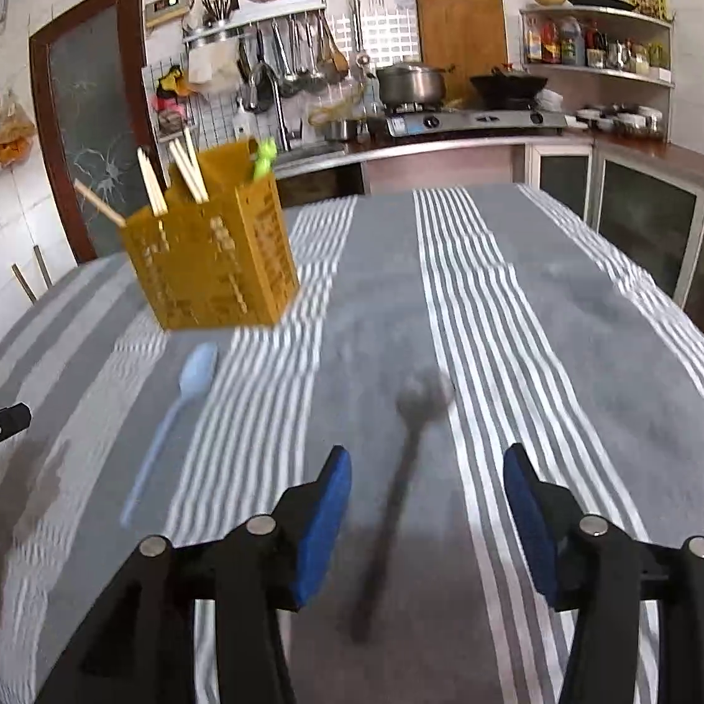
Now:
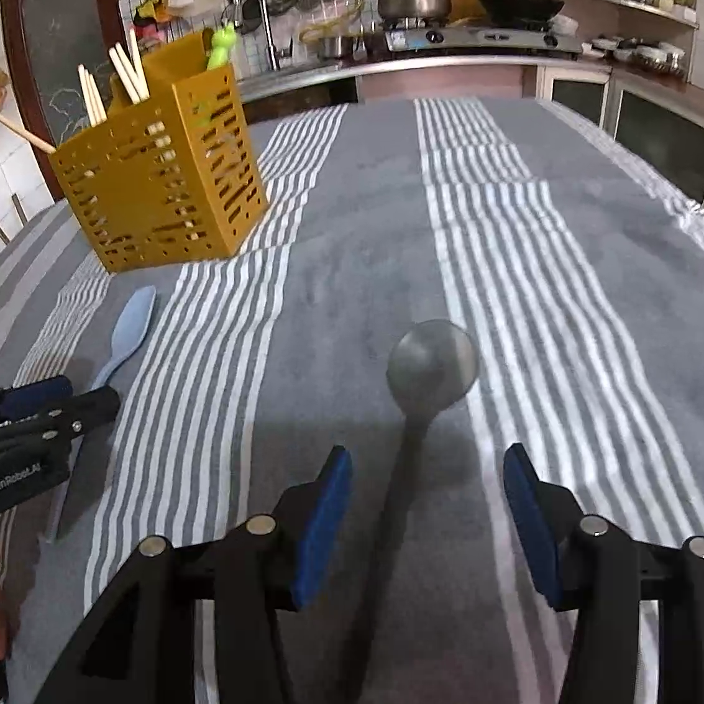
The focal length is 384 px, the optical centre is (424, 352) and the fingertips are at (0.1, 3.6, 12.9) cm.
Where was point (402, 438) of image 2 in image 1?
[405, 448]
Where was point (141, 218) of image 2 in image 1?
[201, 290]
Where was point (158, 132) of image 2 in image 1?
[218, 225]
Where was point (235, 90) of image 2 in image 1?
[275, 193]
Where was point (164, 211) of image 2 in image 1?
[221, 287]
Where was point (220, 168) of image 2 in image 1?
[267, 257]
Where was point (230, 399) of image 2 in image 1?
[284, 427]
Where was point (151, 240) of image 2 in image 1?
[209, 308]
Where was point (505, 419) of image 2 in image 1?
[475, 434]
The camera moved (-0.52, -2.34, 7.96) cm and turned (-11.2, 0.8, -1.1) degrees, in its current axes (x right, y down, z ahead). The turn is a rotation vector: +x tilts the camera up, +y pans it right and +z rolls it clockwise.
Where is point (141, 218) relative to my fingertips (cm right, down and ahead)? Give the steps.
In image 1: (201, 290)
Lens distortion: too large to triangulate
Estimated depth ≈ 20.6 cm
Right of the camera ≈ -20.2 cm
Down from the camera ≈ -9.6 cm
From the fingertips = (right, down, depth) − fingertips = (-20.2, -9.6, 20.6) − (0.1, 3.6, 12.9) = (-20.3, -13.2, 7.7) cm
Is that point where the fingertips would close? no
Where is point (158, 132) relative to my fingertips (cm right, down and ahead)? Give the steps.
In image 1: (218, 225)
Lens distortion: too large to triangulate
Estimated depth ≈ 15.8 cm
Right of the camera ≈ -15.9 cm
Down from the camera ≈ -13.2 cm
From the fingertips = (right, down, depth) − fingertips = (-15.9, -13.2, 15.8) − (0.1, 3.6, 12.9) = (-16.0, -16.8, 2.9) cm
Is that point where the fingertips would close? no
